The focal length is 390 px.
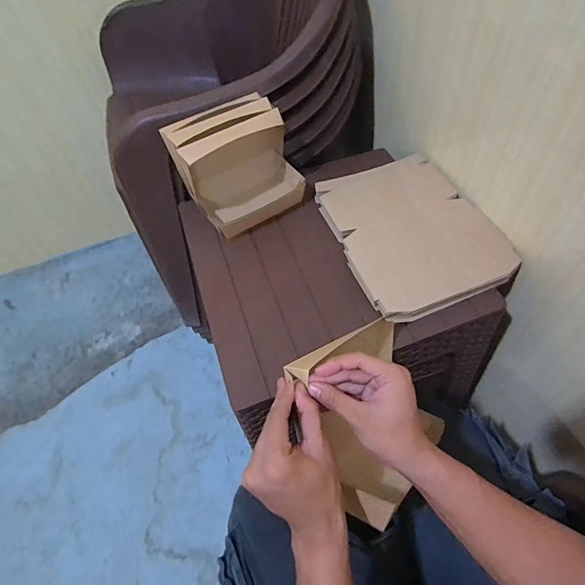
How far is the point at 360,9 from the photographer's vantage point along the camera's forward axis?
82.7 centimetres

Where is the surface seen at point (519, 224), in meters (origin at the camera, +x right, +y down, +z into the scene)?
(0.370, -0.109, 0.598)

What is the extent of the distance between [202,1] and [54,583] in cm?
142.3

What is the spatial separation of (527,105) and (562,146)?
3.19 inches

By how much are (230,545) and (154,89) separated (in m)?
1.088

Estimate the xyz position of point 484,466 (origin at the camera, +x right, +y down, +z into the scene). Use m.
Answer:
(0.285, 0.257, 0.543)

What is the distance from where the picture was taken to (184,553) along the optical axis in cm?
96.5

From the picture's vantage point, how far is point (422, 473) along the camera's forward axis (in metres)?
0.357

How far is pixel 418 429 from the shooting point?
1.194 feet

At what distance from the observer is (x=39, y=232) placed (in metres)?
1.472

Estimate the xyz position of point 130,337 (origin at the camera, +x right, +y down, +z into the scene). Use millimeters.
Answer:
(-518, 153, 1366)

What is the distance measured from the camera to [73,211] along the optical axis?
143.7cm

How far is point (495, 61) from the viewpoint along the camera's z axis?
544mm

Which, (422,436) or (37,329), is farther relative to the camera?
(37,329)

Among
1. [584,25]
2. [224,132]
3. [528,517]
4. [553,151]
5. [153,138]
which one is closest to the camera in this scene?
[528,517]

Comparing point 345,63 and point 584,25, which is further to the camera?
point 345,63

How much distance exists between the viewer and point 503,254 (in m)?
0.611

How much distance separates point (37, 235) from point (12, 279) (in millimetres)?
195

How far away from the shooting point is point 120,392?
125.3 centimetres

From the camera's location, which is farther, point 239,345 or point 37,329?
point 37,329

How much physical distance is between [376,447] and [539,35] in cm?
53.3

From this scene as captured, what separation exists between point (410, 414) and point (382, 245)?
35.6 centimetres

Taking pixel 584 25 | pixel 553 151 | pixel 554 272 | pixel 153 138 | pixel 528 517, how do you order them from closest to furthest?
pixel 528 517 → pixel 584 25 → pixel 553 151 → pixel 554 272 → pixel 153 138
